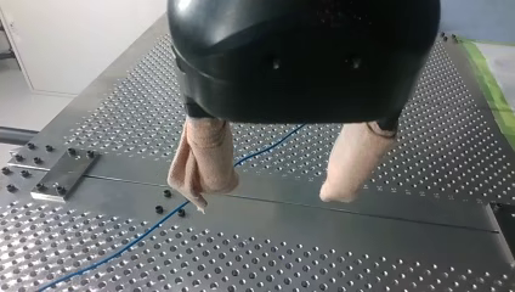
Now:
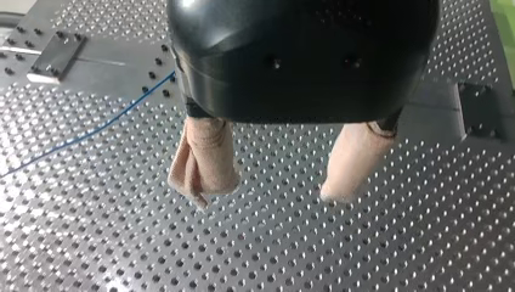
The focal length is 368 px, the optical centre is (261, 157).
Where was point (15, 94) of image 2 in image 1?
[13, 213]
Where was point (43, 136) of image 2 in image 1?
[37, 263]
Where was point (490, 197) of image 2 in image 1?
out of view
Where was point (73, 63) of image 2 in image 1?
[82, 181]
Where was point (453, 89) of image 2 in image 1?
[487, 210]
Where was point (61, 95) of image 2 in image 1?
[65, 215]
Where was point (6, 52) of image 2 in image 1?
[13, 168]
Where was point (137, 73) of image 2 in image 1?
[151, 191]
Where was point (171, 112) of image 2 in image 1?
[187, 234]
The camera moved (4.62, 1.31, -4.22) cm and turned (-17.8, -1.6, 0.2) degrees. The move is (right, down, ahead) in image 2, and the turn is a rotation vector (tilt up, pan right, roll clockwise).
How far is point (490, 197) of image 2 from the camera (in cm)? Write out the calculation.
Same point in image 1: out of view, so can't triangulate
Estimated depth ≈ 45.6 cm
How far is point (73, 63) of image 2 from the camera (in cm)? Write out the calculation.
Same point in image 1: (82, 181)
Lens distortion: small
Without the rotation = (82, 181) rotated by (17.8, 1.6, -0.2) degrees = (90, 66)
Disparity in x = 90 − 73 = 17 px
Pixels from centre = 90 − 261 = -171 px
Depth = (focal length × move right − pixels from centre × move ahead) ÷ disparity = (368 × 4.62 − (-171) × (-4.22)) ÷ 17 = (1700.16 − 721.62) ÷ 17 = 978.54 ÷ 17 = 57.6 cm
